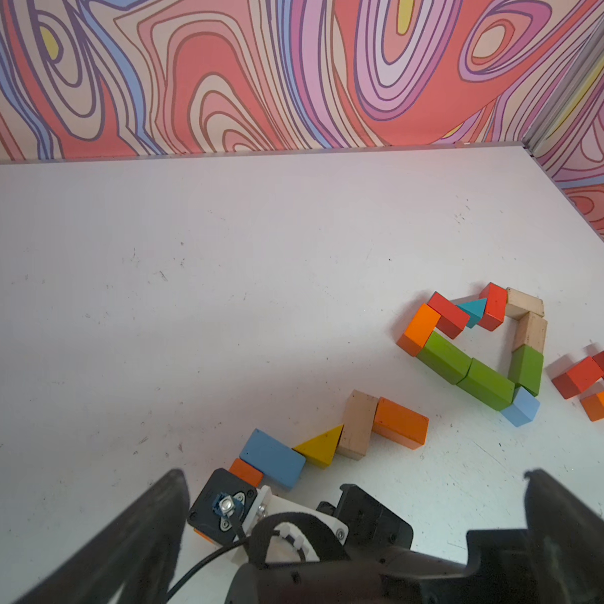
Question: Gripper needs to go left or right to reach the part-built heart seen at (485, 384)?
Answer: Right.

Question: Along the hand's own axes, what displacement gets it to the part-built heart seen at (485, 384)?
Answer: 0.167 m to the right, 0.192 m down, 0.266 m forward.

